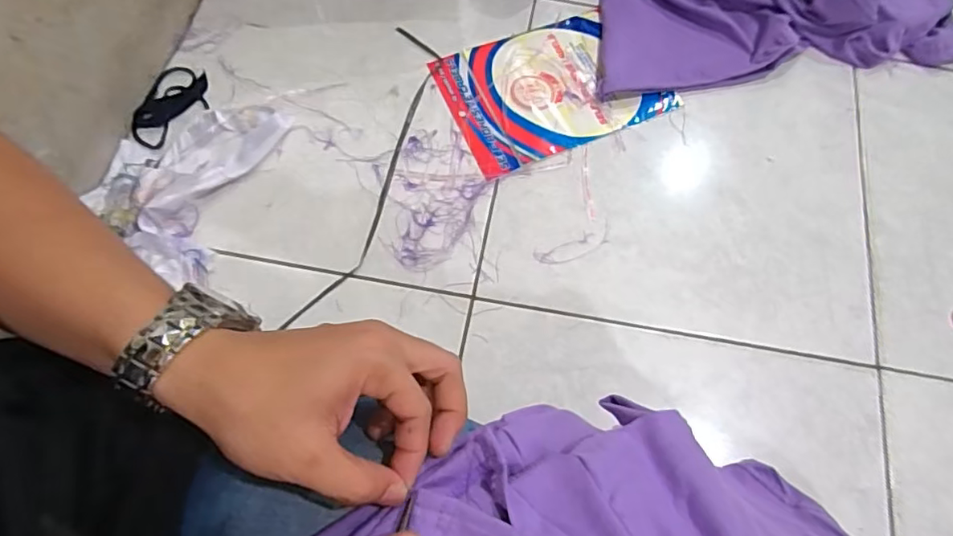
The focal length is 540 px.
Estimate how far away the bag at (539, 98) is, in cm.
62.3
